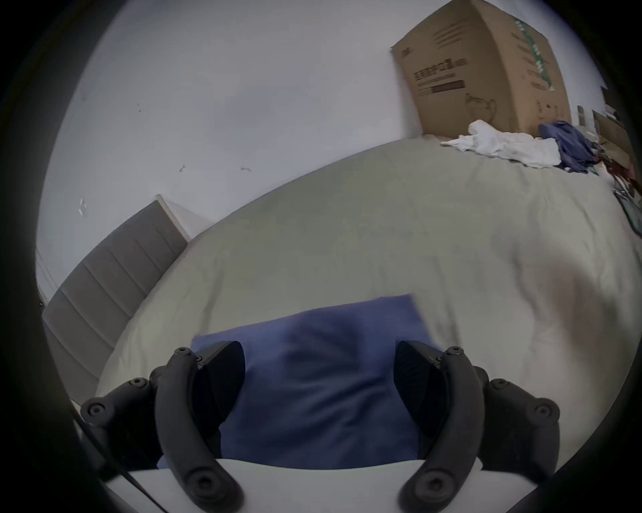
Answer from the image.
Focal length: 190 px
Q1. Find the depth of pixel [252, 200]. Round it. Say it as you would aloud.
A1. Ninety-six centimetres.

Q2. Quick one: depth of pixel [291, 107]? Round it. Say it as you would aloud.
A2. Seventy centimetres.

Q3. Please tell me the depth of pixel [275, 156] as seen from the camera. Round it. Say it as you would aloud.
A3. Eighty-four centimetres.

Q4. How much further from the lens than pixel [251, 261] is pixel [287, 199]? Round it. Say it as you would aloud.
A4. Thirty-two centimetres.

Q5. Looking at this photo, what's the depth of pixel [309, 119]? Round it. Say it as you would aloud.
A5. Seventy-four centimetres.

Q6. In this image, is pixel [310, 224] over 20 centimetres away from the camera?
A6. Yes.

